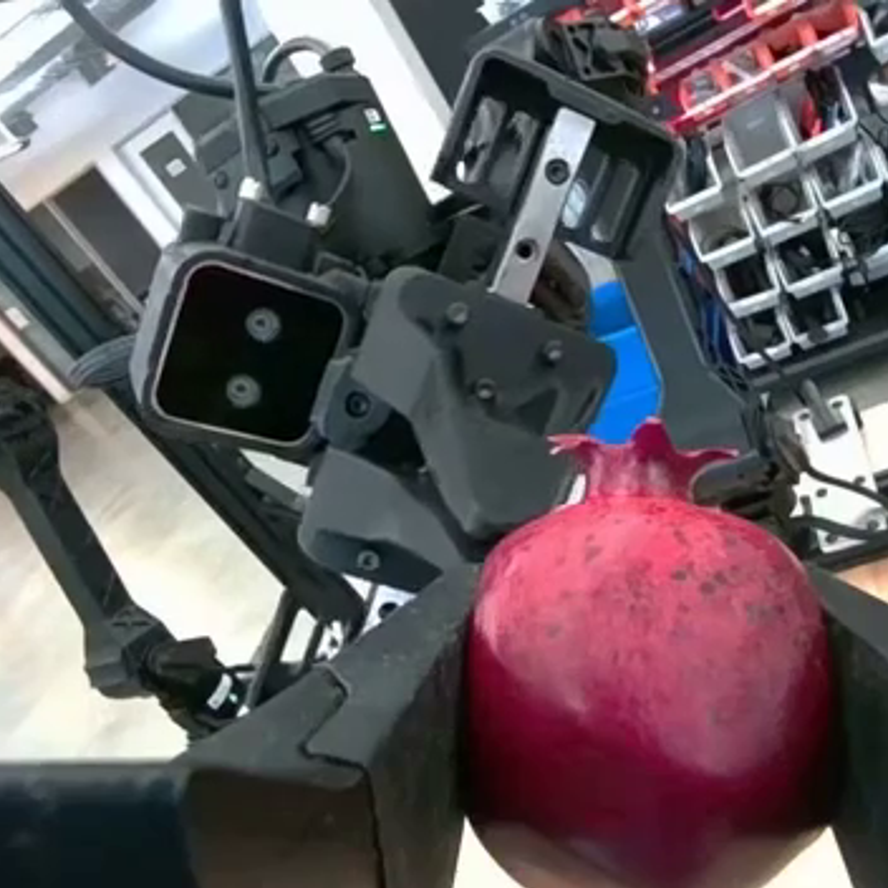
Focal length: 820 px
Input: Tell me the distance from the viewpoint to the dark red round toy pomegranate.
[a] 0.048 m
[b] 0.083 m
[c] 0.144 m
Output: b
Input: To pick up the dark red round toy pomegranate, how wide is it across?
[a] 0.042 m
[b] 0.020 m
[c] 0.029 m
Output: a
